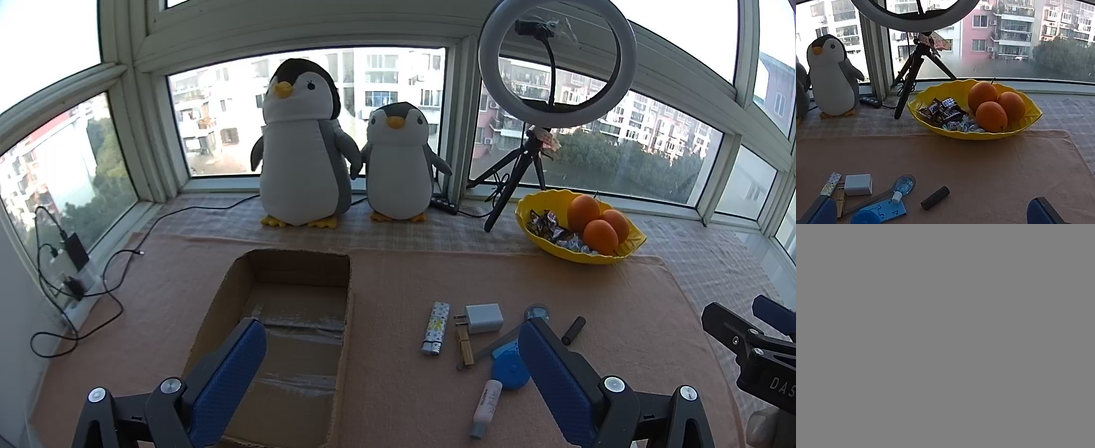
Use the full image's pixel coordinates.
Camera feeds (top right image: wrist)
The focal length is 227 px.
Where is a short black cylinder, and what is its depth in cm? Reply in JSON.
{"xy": [934, 197], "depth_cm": 36.4}
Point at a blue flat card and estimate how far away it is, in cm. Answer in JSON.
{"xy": [890, 208], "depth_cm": 35.6}
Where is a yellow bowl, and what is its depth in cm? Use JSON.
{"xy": [1028, 117], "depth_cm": 49.2}
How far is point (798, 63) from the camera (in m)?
0.510
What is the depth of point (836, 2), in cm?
48.5
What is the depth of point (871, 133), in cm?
51.7
